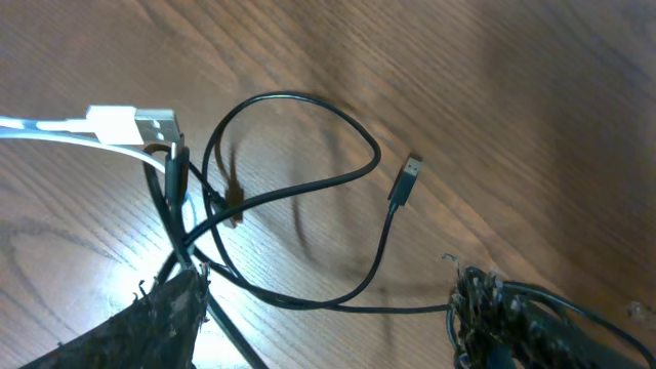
How far is the surface at (189, 313) from the surface at (500, 158), in m? Digits only.

0.279

The surface at (148, 253) and the surface at (189, 313): which of them is farther from the lens?

surface at (148, 253)

i need the depth for the surface at (382, 313)
(Unit: m) Digits only.

0.287

